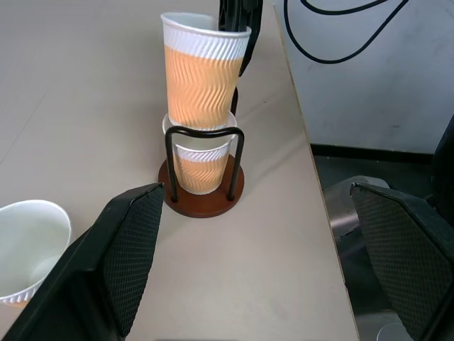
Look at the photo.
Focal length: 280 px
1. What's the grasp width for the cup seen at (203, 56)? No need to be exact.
roughly 6 cm
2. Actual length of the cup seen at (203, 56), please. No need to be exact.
Estimated 9 cm.
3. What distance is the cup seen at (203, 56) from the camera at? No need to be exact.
About 19 cm.
